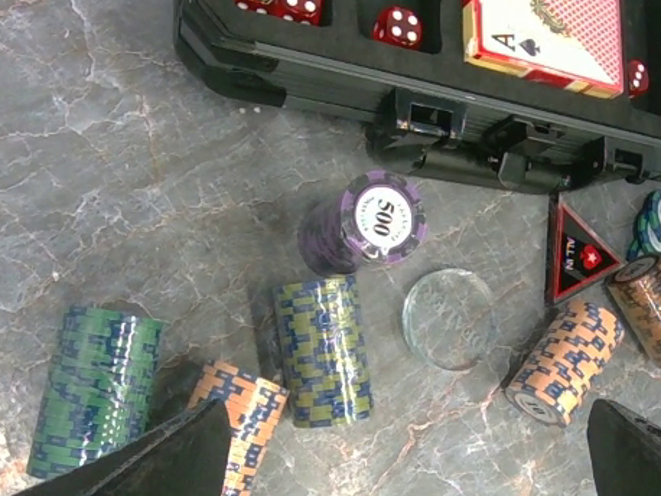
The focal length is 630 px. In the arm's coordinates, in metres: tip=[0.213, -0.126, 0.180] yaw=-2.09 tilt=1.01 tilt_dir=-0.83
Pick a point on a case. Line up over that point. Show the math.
Case: pixel (475, 127)
Going straight down, the gripper lands at: (273, 390)
Offset right in the image ~ 0.098 m
Offset up in the image ~ 0.129 m
Image right, in the arm's axes = (cos(yaw), sin(yaw)) = (cos(-2.09), sin(-2.09)) = (-0.496, -0.868)
Image up, in the arm's axes = (-sin(yaw), cos(yaw)) = (0.868, -0.496)
Move = offset right * image right + offset up * image up = 0.098 * (-0.496, -0.868) + 0.129 * (0.868, -0.496) = (0.063, -0.149) m
Target = tip + move = (0.213, -0.126) + (0.063, -0.149) = (0.276, -0.275) m
Length of the move = sqrt(0.063**2 + (-0.149)**2) = 0.162 m
Lined up before the move (within 0.02 m)? 0.162 >= 0.02, so no
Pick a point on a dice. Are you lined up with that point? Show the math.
Dice: pixel (399, 28)
Going straight down, the gripper lands at: (273, 390)
Offset right in the image ~ 0.049 m
Offset up in the image ~ 0.160 m
Image right, in the arm's axes = (cos(yaw), sin(yaw)) = (cos(-2.09), sin(-2.09)) = (-0.496, -0.868)
Image up, in the arm's axes = (-sin(yaw), cos(yaw)) = (0.868, -0.496)
Move = offset right * image right + offset up * image up = 0.049 * (-0.496, -0.868) + 0.160 * (0.868, -0.496) = (0.115, -0.122) m
Target = tip + move = (0.213, -0.126) + (0.115, -0.122) = (0.328, -0.248) m
Length of the move = sqrt(0.115**2 + (-0.122)**2) = 0.168 m
Lined up (within 0.02 m)? 0.168 >= 0.02, so no
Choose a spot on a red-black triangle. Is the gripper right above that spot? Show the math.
Red-black triangle: pixel (582, 258)
Going straight down, the gripper lands at: (273, 390)
Offset right in the image ~ 0.200 m
Offset up in the image ~ 0.077 m
Image right, in the arm's axes = (cos(yaw), sin(yaw)) = (cos(-2.09), sin(-2.09)) = (-0.496, -0.868)
Image up, in the arm's axes = (-sin(yaw), cos(yaw)) = (0.868, -0.496)
Move = offset right * image right + offset up * image up = 0.200 * (-0.496, -0.868) + 0.077 * (0.868, -0.496) = (-0.032, -0.212) m
Target = tip + move = (0.213, -0.126) + (-0.032, -0.212) = (0.181, -0.338) m
Length of the move = sqrt((-0.032)**2 + (-0.212)**2) = 0.214 m
Lined up (within 0.02 m)? 0.214 >= 0.02, so no
